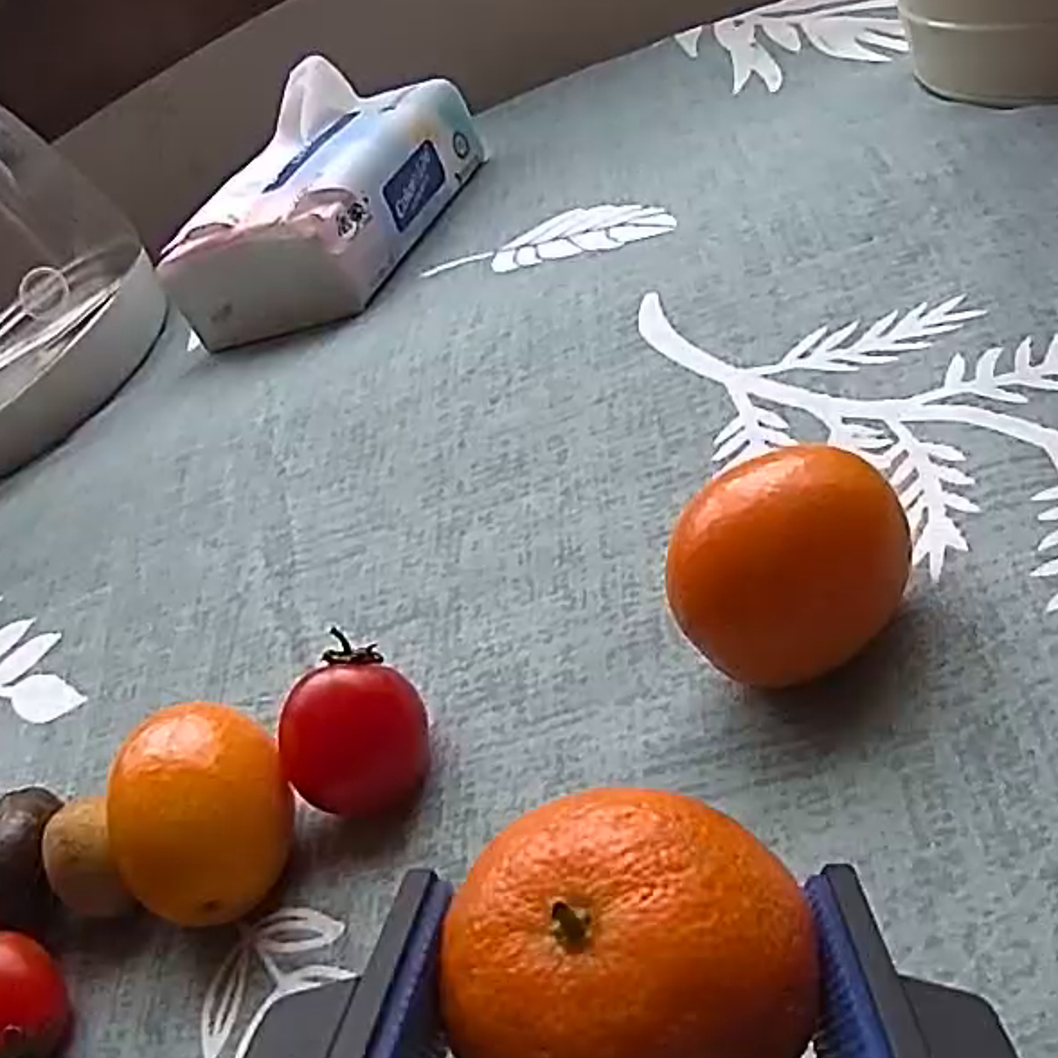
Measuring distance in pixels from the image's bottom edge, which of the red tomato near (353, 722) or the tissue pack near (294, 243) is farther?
the tissue pack
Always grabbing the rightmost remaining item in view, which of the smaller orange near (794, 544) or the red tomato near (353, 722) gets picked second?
the red tomato
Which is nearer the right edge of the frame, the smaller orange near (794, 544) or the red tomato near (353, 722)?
the smaller orange
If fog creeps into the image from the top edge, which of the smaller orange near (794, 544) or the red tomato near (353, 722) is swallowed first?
the smaller orange
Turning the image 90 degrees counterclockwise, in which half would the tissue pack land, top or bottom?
bottom
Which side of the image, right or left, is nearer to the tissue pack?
left
